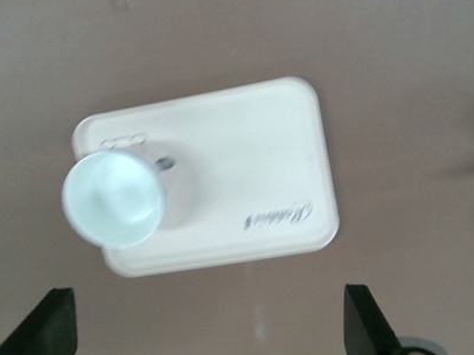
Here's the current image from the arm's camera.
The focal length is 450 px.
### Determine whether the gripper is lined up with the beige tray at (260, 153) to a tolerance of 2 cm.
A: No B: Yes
A

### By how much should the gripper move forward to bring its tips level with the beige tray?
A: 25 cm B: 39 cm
B

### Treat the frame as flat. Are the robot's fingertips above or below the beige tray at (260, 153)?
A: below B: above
A

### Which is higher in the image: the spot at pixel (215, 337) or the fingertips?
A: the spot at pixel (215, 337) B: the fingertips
B

